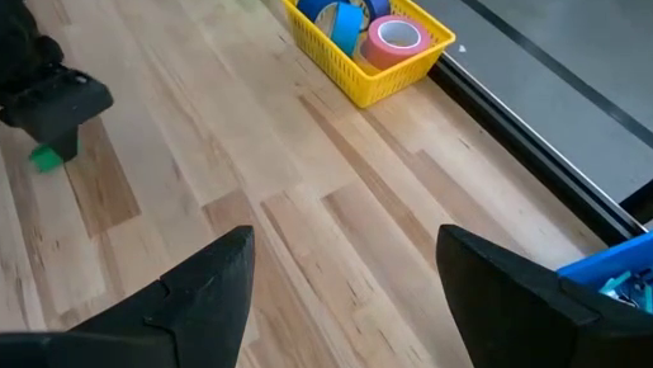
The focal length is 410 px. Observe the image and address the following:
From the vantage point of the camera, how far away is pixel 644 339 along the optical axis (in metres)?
0.050

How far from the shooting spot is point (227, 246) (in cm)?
9.0

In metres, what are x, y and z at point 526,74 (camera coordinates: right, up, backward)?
(0.850, 0.467, -1.749)

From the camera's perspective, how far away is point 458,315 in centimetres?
9.6

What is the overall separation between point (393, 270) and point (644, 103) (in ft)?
6.255

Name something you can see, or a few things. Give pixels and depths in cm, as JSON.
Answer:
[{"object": "tape", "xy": [394, 38], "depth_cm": 41.0}]

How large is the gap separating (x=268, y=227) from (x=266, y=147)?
0.270ft

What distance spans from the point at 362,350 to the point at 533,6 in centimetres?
222.2

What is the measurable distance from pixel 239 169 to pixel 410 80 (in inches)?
7.71

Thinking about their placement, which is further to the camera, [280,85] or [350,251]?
[280,85]

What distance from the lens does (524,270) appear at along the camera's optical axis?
0.079 m

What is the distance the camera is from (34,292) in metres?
0.295

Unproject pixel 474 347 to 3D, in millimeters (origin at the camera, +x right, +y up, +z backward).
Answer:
(31, -35, -89)

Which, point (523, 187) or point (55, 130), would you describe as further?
point (523, 187)

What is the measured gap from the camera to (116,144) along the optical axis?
0.371m

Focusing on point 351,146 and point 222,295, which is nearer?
point 222,295

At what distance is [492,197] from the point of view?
36.8cm

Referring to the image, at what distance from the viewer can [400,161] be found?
381 millimetres
